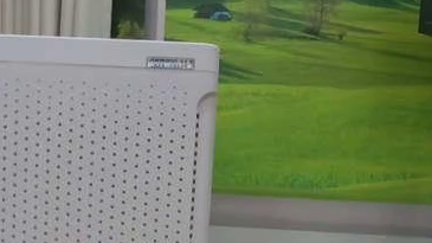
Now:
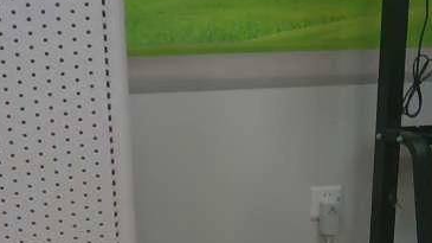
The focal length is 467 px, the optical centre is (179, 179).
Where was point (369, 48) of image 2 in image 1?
out of view
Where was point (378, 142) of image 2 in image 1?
out of view
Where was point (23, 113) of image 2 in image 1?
out of view
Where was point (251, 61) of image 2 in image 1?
[329, 207]
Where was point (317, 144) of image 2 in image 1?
out of view
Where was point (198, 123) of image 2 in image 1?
out of view
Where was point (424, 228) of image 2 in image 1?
out of view
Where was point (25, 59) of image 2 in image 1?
out of view
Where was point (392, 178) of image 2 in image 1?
out of view
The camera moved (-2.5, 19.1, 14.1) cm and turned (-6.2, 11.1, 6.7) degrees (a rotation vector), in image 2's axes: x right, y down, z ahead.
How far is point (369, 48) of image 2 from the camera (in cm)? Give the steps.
Match in image 1: out of view, so can't triangulate
Depth ≈ 114.9 cm
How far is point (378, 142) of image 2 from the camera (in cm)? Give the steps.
Match in image 1: out of view, so can't triangulate
Depth ≈ 107.0 cm
